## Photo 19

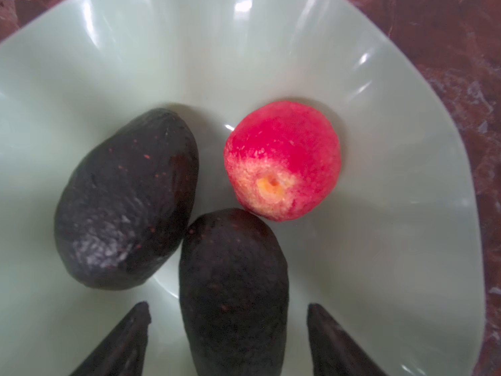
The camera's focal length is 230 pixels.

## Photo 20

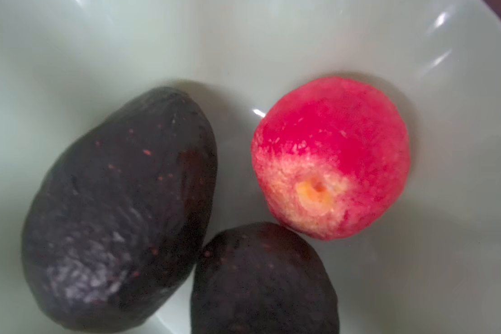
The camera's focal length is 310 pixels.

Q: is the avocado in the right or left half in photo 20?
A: left
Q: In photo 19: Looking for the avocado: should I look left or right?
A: left
